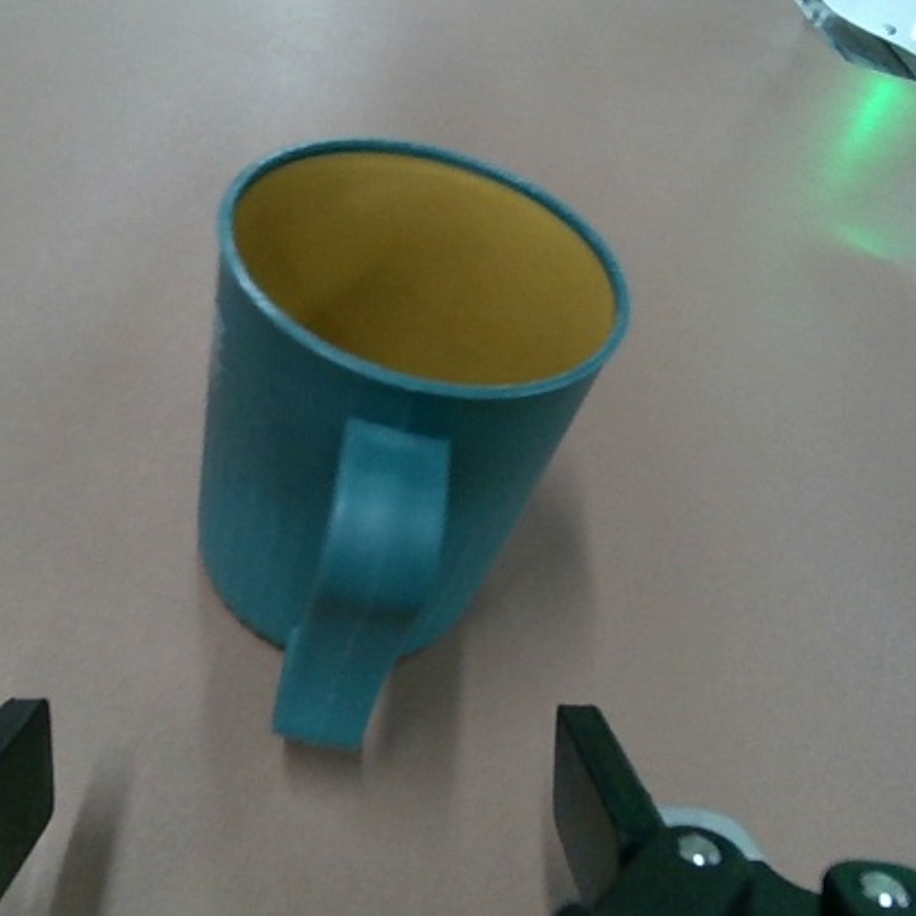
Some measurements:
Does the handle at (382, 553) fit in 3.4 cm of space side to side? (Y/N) Y
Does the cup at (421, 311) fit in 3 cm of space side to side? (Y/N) N
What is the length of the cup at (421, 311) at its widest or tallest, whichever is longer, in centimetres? 11.8 cm
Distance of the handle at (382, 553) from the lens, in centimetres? 13.1 cm
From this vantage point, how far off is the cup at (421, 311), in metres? 0.215 m
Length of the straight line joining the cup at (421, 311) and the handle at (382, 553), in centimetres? 9.6 cm
